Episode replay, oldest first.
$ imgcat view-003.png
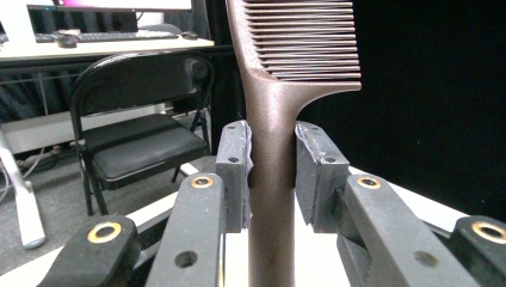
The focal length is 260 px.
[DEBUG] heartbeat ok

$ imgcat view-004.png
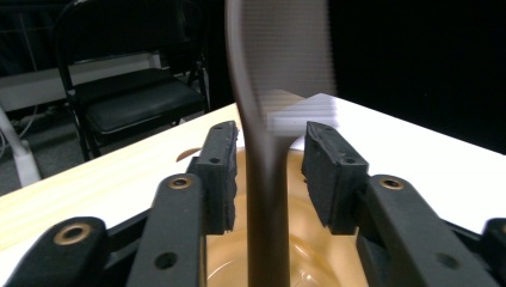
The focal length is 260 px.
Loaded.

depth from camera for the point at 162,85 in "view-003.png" Approx. 81.0 centimetres.
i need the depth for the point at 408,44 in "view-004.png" Approx. 85.5 centimetres.
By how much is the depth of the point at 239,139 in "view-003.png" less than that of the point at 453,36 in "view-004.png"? 66.7 centimetres.
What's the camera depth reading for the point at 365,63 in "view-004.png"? Approx. 98.6 centimetres.
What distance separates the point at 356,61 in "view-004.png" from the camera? Approx. 101.2 centimetres.
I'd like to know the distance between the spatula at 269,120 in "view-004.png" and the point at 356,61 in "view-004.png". Approx. 104.1 centimetres.
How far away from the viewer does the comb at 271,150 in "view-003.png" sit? Approx. 10.2 centimetres.
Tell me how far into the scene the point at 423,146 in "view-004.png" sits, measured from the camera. Approx. 31.8 centimetres.
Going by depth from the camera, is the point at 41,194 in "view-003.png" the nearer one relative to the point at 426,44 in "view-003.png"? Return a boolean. False
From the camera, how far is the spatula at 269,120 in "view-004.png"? Approx. 10.4 centimetres.
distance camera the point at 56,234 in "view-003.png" Approx. 108.8 centimetres.
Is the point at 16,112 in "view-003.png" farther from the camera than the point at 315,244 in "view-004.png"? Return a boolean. True
